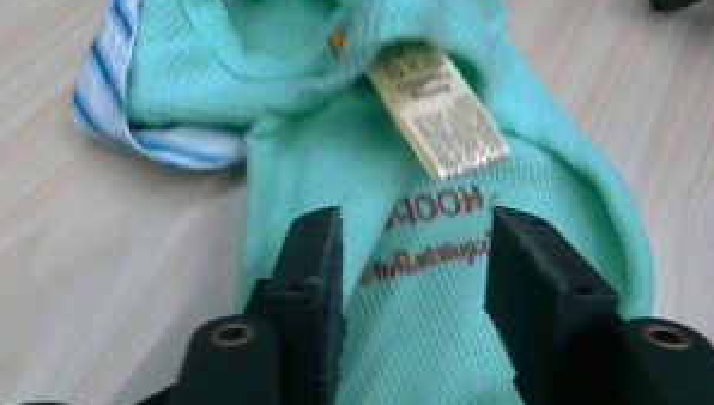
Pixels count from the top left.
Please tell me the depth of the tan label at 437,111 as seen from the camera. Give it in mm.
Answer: Estimated at 137 mm.
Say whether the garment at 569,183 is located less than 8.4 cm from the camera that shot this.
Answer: Nope.
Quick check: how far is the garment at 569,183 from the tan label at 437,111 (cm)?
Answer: Roughly 6.8 cm in a straight line.
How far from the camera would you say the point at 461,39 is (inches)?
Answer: Maybe 5.8 in.
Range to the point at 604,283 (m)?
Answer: It's 0.073 m away.
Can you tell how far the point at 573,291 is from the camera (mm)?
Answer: 73 mm from the camera.
